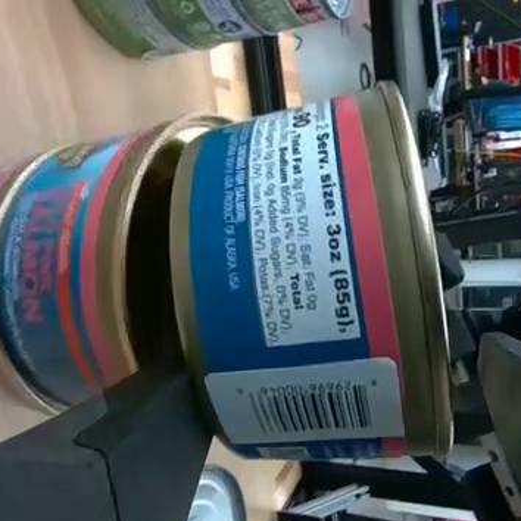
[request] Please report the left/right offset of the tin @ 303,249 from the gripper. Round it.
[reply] My estimate is 0.01 m left.
